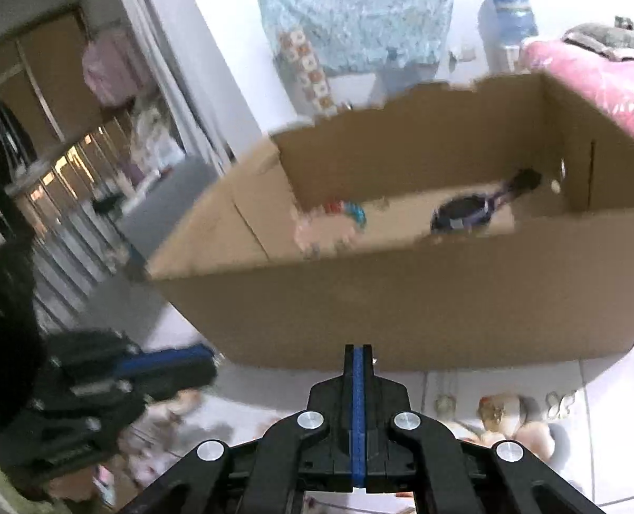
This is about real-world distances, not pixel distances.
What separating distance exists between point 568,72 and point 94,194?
8.802 ft

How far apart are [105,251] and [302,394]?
2.76 metres

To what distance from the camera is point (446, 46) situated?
1.58m

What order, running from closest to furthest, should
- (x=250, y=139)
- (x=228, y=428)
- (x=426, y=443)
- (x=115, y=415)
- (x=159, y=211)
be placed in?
(x=426, y=443) < (x=115, y=415) < (x=228, y=428) < (x=159, y=211) < (x=250, y=139)

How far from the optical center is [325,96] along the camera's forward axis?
1.95 metres

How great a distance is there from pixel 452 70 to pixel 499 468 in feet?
7.17

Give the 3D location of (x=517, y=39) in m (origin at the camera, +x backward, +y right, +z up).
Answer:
(-1.236, 1.035, 1.250)

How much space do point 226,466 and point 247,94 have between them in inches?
79.87

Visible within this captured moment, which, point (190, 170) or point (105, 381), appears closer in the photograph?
point (105, 381)

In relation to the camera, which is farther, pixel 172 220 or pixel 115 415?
pixel 172 220

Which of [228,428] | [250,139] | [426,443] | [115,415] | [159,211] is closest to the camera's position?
[426,443]

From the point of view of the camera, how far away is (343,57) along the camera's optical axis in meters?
1.86

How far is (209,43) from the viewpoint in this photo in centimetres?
150.0

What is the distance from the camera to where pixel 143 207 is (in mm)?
1487

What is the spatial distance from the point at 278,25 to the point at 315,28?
10.73 inches

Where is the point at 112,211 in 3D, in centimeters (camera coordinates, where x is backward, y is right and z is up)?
(-195.9, -146.6, 34.2)

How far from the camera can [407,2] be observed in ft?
4.82

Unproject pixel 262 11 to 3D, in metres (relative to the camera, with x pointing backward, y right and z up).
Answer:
(-1.761, -0.443, 1.701)

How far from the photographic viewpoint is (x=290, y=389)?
0.25 metres

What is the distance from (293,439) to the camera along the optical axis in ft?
0.24

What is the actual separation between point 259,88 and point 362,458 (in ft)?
7.04

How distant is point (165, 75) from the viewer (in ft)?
5.28

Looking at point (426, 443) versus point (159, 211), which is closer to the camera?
point (426, 443)
